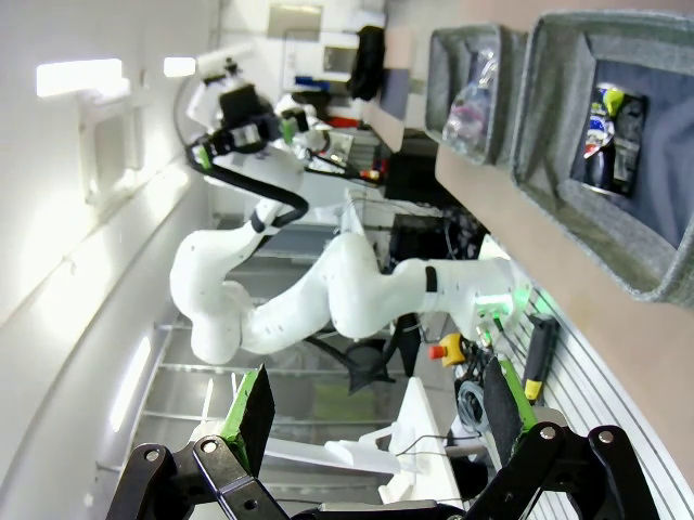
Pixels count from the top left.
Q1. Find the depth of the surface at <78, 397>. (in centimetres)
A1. Approximately 212.5 cm.

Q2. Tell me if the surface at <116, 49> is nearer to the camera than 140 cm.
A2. No.

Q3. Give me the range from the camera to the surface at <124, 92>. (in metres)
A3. I'd say 2.592 m.

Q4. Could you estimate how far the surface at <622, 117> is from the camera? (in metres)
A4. 0.298 m or so.

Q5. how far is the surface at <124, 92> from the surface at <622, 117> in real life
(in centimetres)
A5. Approximately 329.4 cm.

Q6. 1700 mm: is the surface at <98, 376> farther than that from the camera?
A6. Yes.

